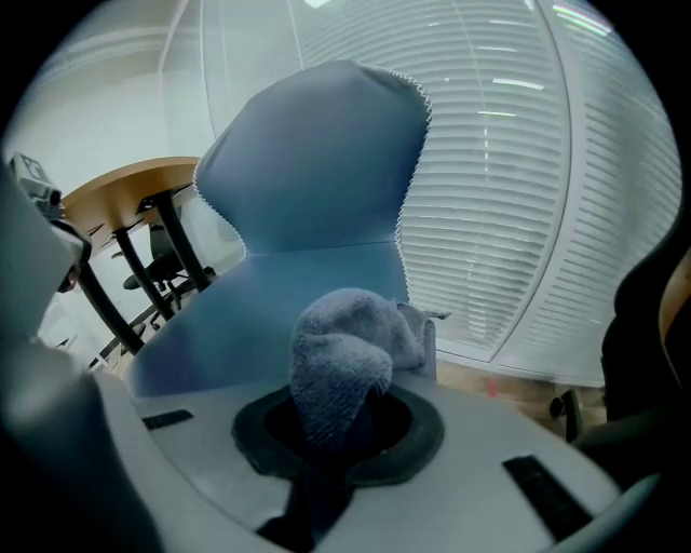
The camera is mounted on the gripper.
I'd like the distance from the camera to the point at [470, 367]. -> 0.433 meters
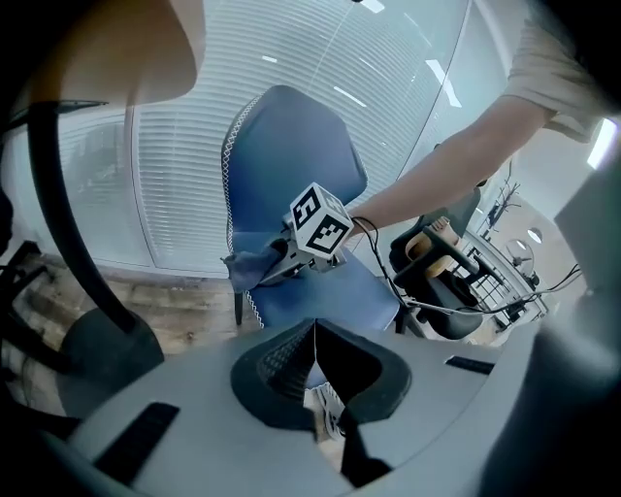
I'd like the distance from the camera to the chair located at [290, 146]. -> 0.291 meters
